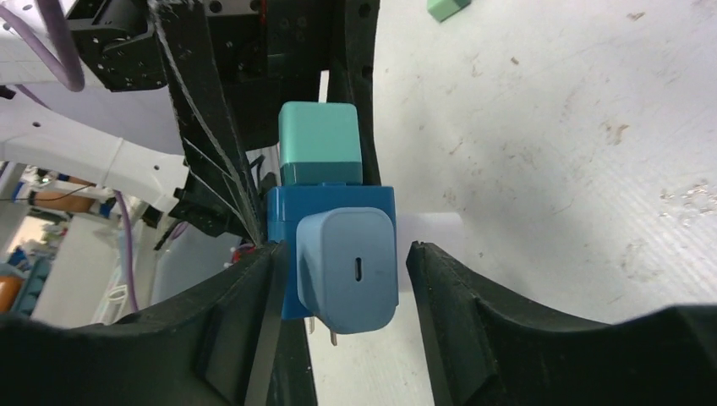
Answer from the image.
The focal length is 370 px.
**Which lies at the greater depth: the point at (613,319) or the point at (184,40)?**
point at (613,319)

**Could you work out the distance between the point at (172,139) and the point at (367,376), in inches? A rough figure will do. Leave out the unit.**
26

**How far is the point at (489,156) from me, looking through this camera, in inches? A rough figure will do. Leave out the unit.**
13

